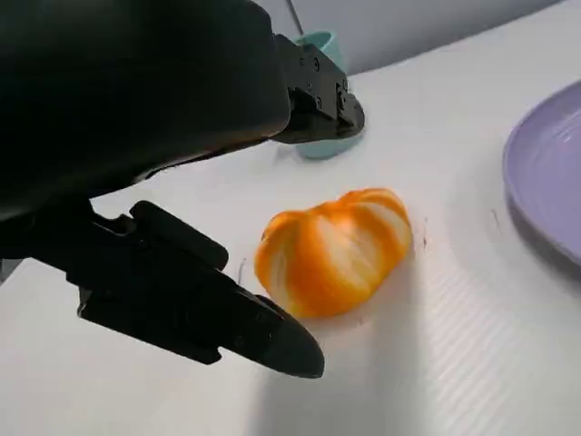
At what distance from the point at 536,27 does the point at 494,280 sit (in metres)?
0.307

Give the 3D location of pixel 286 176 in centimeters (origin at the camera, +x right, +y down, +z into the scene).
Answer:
(-0.9, -4.3, 35.6)

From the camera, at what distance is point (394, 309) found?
20.6 cm

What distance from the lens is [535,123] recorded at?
0.733ft

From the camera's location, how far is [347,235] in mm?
201

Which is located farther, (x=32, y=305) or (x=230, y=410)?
(x=32, y=305)

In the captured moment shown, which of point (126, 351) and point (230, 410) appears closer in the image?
point (230, 410)

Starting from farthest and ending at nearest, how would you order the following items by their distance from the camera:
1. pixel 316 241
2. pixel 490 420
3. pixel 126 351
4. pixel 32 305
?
pixel 32 305 > pixel 126 351 > pixel 316 241 > pixel 490 420

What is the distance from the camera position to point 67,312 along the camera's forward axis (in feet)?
1.158

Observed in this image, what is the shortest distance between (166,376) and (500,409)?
0.661 feet

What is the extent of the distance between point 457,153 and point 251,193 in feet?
0.631

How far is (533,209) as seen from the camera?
0.194 metres

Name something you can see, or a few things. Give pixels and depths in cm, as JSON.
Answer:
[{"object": "others", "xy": [329, 148], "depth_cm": 34.3}, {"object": "roll", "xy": [334, 250], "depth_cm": 19.6}]

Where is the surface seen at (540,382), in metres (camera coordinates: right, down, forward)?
(0.105, 0.071, 0.152)

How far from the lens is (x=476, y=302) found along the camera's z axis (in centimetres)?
18.8

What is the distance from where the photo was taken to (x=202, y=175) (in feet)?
1.440

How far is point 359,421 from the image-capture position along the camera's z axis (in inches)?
6.73

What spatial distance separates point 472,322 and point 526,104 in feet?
0.647
